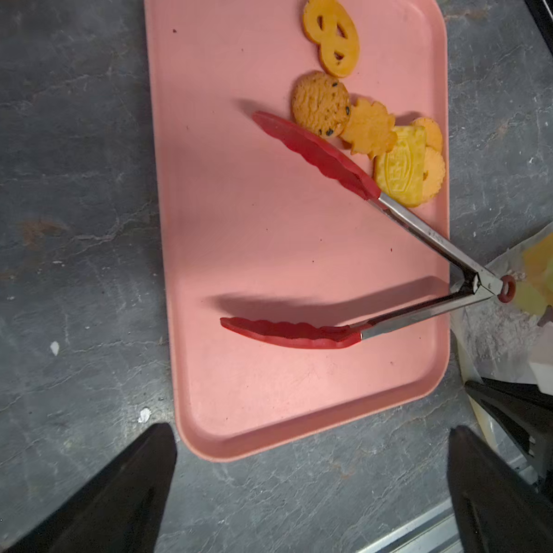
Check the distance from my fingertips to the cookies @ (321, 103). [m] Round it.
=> 0.19 metres.
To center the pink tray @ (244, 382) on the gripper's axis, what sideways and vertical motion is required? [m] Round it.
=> 0.04 metres to the left, 0.07 metres down.
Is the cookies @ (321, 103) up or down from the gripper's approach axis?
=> Up.
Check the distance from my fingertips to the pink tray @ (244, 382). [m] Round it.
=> 0.12 metres.
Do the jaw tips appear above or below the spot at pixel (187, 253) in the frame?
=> Below.
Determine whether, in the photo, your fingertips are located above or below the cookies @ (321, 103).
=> Below.
